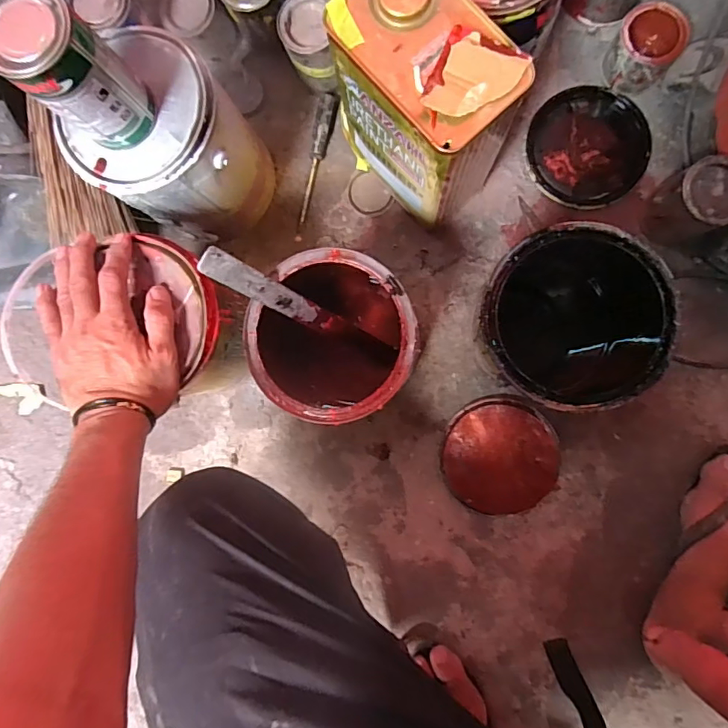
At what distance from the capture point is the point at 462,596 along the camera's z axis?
25.41 inches

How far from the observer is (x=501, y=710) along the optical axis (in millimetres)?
629

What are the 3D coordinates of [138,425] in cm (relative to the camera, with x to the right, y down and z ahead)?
(-18.6, 4.9, 42.2)

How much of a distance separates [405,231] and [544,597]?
488 mm

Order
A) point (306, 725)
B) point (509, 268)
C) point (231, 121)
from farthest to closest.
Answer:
1. point (231, 121)
2. point (509, 268)
3. point (306, 725)

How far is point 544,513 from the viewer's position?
2.075 ft

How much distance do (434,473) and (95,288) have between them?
442 millimetres

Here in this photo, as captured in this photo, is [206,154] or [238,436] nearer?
[206,154]

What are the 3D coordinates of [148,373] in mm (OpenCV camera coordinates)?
(-186, 7, 440)

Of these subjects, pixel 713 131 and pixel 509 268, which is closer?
pixel 509 268

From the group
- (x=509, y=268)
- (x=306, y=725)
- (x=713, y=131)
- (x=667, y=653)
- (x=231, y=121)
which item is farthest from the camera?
(x=713, y=131)

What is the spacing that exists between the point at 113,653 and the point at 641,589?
1.946 ft

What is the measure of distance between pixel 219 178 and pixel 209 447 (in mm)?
350

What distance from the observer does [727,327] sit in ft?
2.000

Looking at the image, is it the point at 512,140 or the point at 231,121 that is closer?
the point at 231,121

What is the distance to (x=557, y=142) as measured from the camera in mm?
617

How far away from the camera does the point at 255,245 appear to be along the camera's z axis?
676 millimetres

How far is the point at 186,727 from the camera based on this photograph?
14.26 inches

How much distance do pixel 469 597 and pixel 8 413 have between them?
0.663 metres

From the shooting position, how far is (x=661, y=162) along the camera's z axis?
60.9 cm

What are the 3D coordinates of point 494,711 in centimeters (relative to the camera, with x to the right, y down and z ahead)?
(15.7, 41.5, 62.8)

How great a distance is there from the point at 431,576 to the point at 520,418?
0.758 feet

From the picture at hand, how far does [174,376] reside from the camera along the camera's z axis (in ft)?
1.498
